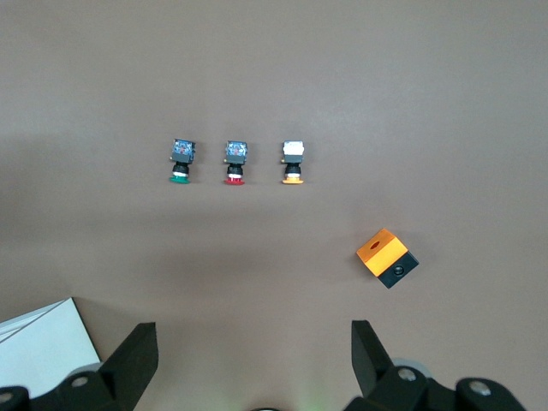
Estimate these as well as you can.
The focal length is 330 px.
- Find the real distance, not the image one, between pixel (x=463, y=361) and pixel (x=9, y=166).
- 99.6 cm.
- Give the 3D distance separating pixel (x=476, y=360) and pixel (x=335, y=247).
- 38.2 cm.
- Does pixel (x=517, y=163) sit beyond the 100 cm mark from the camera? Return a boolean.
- False
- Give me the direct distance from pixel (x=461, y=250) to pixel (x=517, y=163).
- 19.1 cm.
